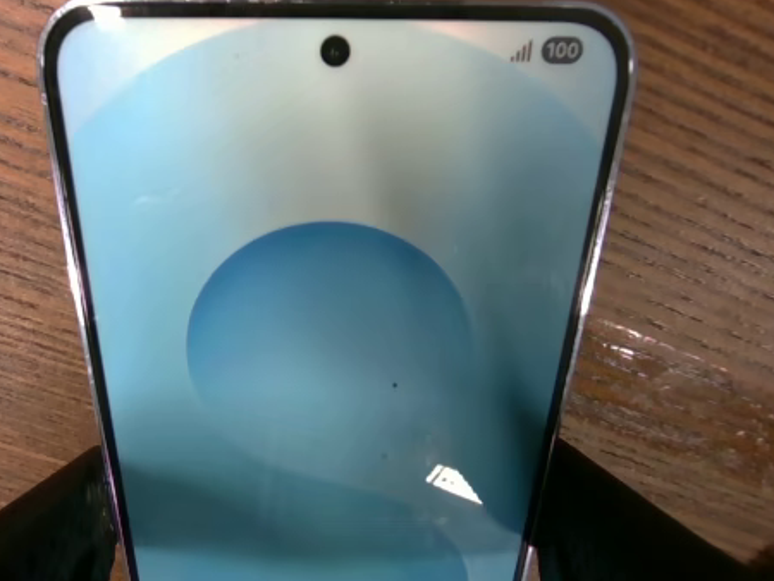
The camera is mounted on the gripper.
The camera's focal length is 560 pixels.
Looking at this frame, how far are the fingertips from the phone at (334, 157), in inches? approx 2.2 in
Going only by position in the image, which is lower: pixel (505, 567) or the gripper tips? pixel (505, 567)
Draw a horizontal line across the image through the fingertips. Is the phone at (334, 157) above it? yes
